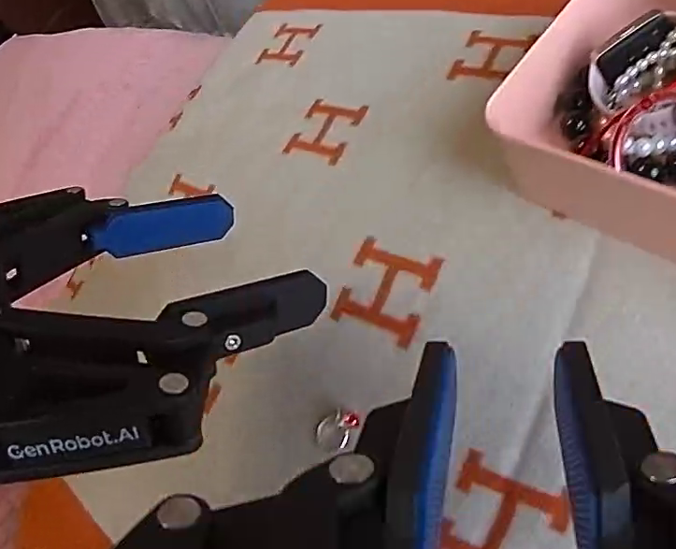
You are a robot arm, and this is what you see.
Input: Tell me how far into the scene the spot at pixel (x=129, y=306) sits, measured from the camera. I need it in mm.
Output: 346 mm.
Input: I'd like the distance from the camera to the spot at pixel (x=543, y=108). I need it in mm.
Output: 239 mm.
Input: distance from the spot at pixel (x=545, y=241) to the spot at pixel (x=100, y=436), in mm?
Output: 187 mm.
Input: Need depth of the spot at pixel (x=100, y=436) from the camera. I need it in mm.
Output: 122 mm.
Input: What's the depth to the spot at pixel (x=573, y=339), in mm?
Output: 204 mm.
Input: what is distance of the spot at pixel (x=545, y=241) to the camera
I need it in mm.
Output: 229 mm.
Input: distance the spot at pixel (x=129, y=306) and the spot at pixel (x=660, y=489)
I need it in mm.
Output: 330 mm.
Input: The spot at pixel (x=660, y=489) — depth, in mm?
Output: 68 mm.
